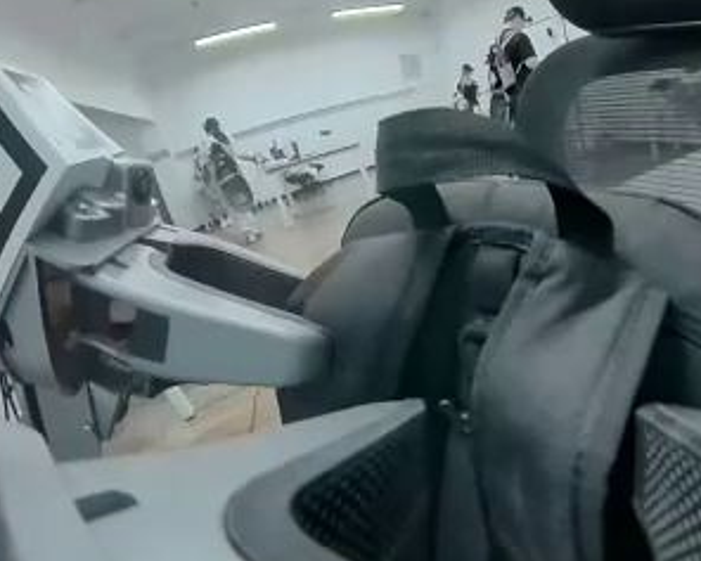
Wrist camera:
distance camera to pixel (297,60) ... 548.4 cm.
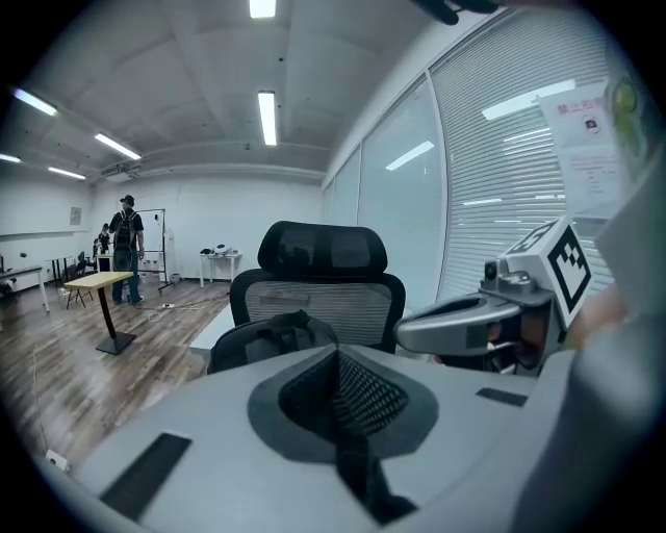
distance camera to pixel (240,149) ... 255.7 cm.
